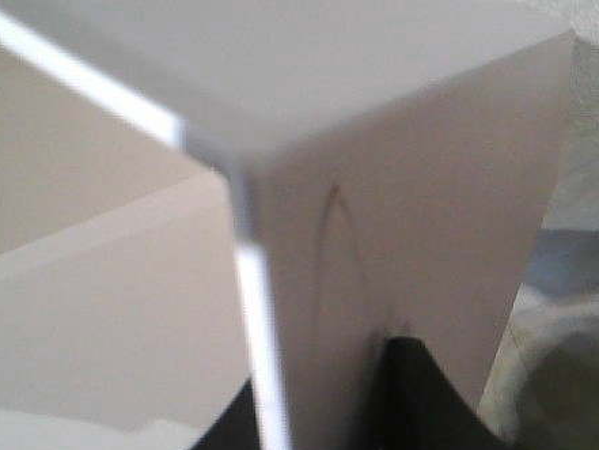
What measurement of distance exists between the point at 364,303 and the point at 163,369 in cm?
25.3

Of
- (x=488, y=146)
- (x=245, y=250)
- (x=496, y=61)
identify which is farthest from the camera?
(x=488, y=146)

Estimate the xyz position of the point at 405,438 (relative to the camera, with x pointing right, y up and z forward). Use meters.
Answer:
(0.014, -0.028, 0.090)

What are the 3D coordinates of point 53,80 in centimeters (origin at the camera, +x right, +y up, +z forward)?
(-10.6, 6.3, 30.1)

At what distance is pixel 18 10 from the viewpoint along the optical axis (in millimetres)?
80

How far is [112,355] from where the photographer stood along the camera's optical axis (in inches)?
13.59

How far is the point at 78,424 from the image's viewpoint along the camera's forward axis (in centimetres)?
33.2

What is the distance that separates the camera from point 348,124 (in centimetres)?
7.7

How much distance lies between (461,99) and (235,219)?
0.062 meters

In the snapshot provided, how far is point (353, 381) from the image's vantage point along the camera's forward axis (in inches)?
3.67

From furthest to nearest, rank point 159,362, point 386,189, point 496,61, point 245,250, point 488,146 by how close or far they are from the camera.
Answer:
1. point 159,362
2. point 488,146
3. point 496,61
4. point 386,189
5. point 245,250

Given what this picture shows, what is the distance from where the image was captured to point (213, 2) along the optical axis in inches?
4.36

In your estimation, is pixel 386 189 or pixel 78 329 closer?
pixel 386 189

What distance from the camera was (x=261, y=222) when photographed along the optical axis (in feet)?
0.204

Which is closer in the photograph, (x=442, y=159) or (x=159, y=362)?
(x=442, y=159)

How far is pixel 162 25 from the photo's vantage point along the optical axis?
9.2cm

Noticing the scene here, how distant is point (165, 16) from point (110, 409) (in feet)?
0.919

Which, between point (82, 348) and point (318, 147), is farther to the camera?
point (82, 348)

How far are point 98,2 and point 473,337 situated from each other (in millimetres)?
153

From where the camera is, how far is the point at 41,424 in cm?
31.8

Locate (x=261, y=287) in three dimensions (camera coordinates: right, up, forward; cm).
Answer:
(-0.4, -0.6, 6.6)
